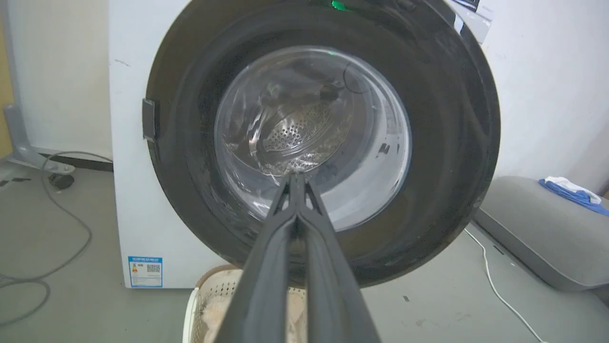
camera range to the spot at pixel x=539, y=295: 94.2 cm
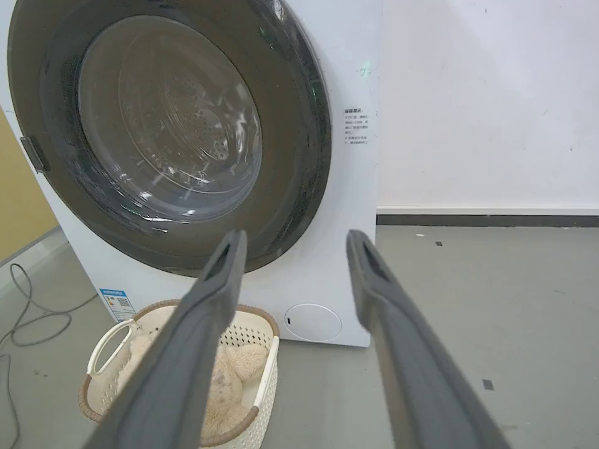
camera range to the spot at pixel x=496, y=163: 88.3 cm
